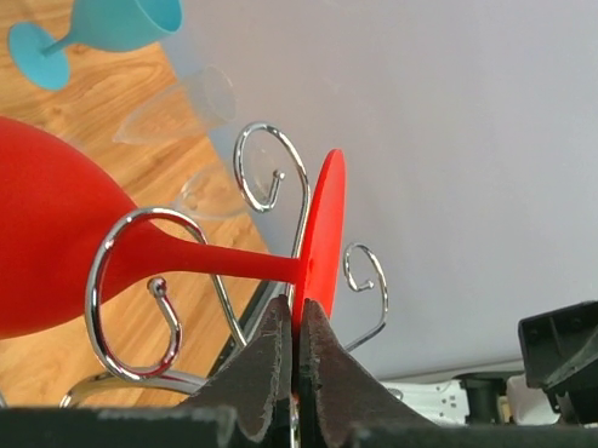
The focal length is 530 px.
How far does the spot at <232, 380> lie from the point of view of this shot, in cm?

~8.5 centimetres.

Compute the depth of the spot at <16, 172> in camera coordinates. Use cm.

~15.1 centimetres.

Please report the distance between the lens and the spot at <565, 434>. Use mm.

~33 millimetres.

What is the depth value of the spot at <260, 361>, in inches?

~3.7 inches.

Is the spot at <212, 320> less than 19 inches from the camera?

Nope.

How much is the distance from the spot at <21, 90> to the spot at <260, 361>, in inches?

~21.8 inches.

